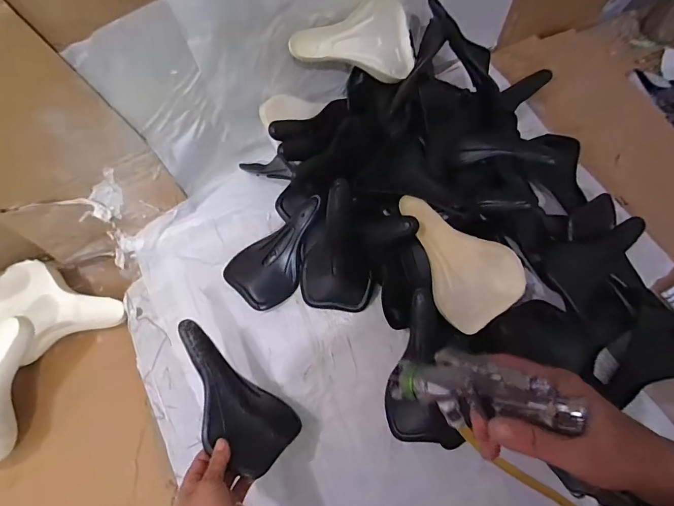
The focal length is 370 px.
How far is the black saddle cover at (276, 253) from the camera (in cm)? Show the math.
Opposite edges: (223, 278), (321, 202)
True span ≈ 21.3 cm
Span in the image = sqrt((321 - 223)^2 + (278 - 202)^2) = 124 px
Depth = focal length * true span / span in the image = 370 * 21.3 / 124 = 63.6 cm
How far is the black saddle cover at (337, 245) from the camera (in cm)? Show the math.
Opposite edges: (346, 180), (330, 309)
True span ≈ 21.2 cm
Span in the image = sqrt((346 - 330)^2 + (309 - 180)^2) = 130 px
Depth = focal length * true span / span in the image = 370 * 21.2 / 130 = 60.3 cm
